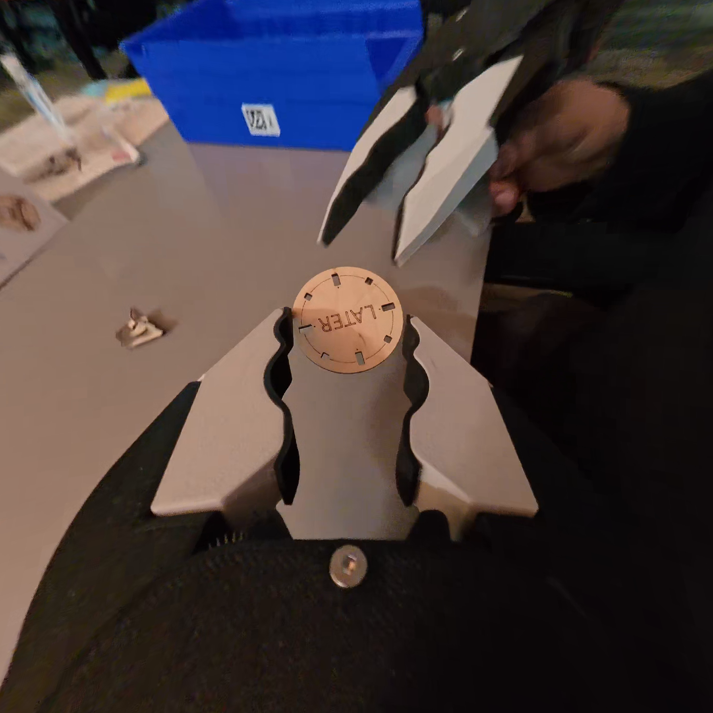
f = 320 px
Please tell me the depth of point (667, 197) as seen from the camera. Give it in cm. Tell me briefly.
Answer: Approximately 22.0 cm.
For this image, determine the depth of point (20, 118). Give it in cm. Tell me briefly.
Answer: 246.5 cm from the camera.
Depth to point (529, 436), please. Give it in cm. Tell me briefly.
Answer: Around 7.8 cm.
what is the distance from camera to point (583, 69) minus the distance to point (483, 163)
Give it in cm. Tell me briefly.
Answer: About 173.9 cm further away.
